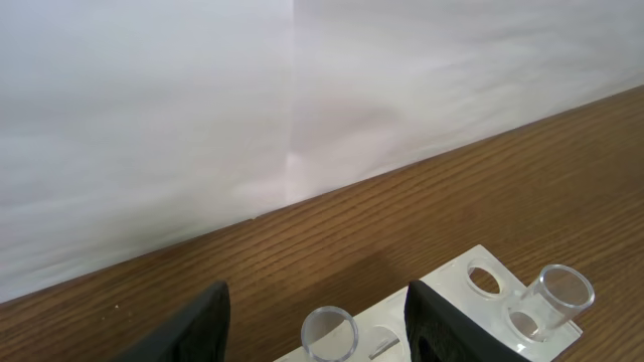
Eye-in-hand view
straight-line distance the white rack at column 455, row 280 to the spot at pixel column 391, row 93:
17.1cm
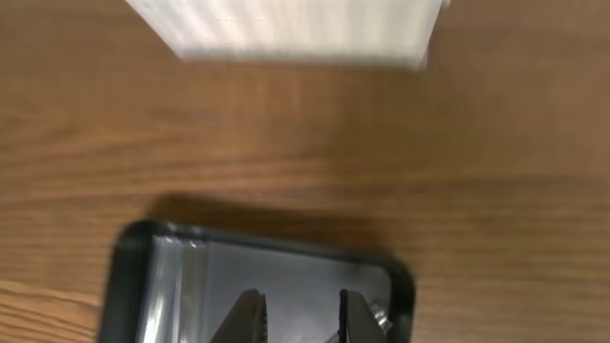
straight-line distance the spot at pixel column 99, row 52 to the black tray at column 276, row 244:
20.4cm
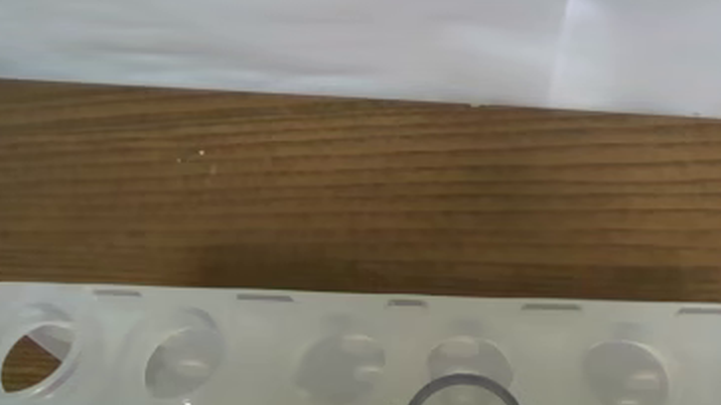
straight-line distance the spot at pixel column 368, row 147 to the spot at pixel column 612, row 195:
10.4cm
